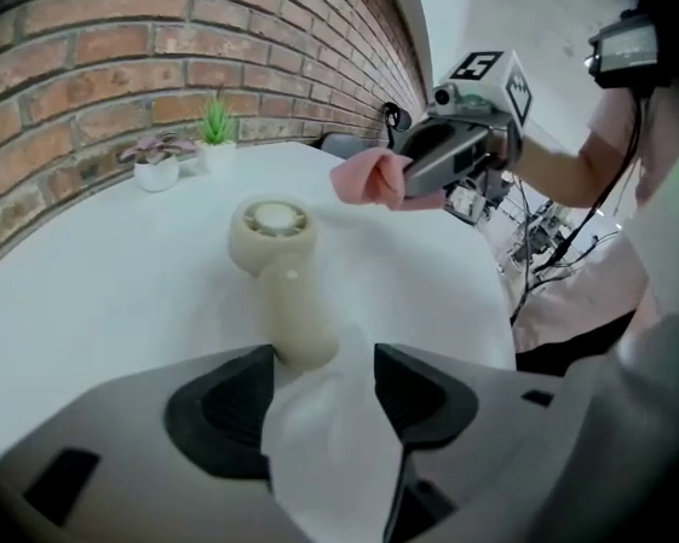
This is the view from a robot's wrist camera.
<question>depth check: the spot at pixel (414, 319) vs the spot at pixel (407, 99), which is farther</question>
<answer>The spot at pixel (407, 99).</answer>
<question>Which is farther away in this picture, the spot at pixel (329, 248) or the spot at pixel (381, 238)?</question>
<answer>The spot at pixel (381, 238).</answer>
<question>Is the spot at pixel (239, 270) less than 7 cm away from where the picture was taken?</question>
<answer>No.</answer>
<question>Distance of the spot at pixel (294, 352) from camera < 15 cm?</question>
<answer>Yes.</answer>
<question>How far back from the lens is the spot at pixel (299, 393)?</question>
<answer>10 cm.</answer>
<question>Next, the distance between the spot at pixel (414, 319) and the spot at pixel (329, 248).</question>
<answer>11 cm.</answer>
